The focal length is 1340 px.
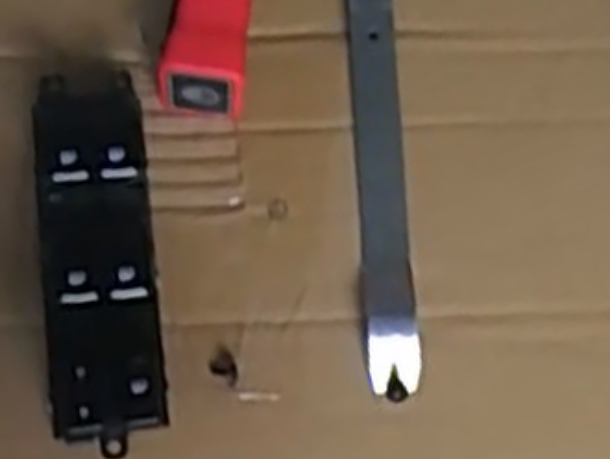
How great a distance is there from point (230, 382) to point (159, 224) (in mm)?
84

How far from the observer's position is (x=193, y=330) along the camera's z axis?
2.018 feet

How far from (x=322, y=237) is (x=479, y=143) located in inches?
3.64

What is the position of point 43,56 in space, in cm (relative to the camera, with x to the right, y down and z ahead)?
(-12.8, -8.5, 65.2)

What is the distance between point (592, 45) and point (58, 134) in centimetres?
27.6

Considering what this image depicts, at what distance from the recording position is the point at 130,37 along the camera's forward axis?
0.667 m

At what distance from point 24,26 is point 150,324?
181 mm

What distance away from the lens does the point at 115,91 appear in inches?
23.44

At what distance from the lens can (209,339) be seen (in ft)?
2.014

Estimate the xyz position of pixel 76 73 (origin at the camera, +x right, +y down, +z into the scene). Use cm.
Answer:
(-10.6, -7.3, 61.8)

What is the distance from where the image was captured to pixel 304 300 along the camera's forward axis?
2.037ft

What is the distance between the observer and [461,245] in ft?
2.072

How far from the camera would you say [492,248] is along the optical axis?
631 mm

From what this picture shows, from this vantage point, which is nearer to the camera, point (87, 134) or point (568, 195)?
point (87, 134)

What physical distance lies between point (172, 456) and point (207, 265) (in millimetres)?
90

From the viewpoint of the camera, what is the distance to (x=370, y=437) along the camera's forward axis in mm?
599

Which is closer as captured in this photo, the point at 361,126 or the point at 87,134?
the point at 87,134

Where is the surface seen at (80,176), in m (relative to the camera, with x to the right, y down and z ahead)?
(-0.097, -0.023, 0.575)

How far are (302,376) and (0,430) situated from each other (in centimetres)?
13.4

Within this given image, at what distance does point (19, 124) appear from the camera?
2.091 ft
